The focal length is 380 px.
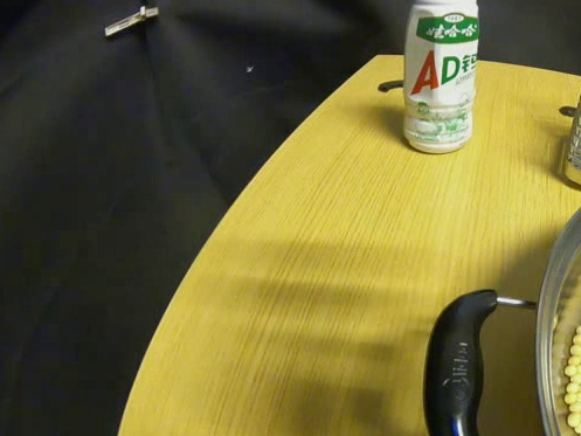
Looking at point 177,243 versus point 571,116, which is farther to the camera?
point 177,243

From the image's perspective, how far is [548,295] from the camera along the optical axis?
4.64 inches

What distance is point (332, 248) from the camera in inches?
10.21

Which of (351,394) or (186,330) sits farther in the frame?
(186,330)

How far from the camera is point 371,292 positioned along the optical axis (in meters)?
0.223

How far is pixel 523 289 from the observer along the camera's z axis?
7.60 inches

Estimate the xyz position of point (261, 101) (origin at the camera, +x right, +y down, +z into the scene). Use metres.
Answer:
(-0.079, -0.250, 0.706)

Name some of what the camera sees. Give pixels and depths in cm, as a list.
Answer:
- bottle (440, 57): 25.0 cm

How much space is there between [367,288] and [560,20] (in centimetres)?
60.2

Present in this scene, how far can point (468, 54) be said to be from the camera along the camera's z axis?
0.247 meters

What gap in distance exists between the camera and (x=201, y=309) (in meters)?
0.252

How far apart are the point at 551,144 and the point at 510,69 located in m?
0.238

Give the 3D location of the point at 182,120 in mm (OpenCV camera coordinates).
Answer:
(-224, -204, 672)

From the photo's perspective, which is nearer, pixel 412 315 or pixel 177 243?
pixel 412 315

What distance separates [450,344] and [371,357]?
84 millimetres

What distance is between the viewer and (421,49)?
10.04 inches

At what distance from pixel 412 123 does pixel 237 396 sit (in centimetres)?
26.9

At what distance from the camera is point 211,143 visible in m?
0.700
